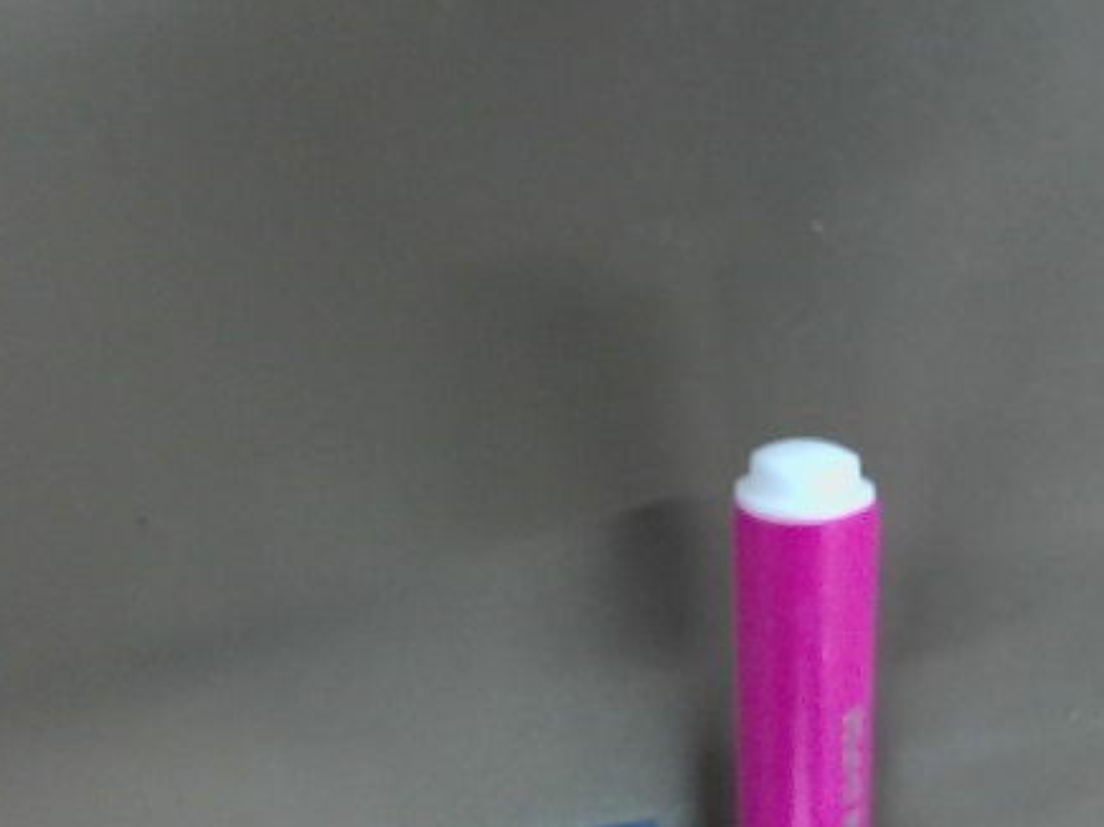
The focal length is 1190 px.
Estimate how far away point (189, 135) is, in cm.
12.8
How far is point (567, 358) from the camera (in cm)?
13.9
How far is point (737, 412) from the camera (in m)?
0.14
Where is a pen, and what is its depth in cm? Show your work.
Location: (805, 498)
Opposite edges: (739, 786), (869, 786)
Size in the image = 869 - 739 = 130 px
Physical size ≈ 1.5 cm
Distance from the camera = focal length × physical size / size in the image = 1190 × 1.5 / 130 = 13.7 cm
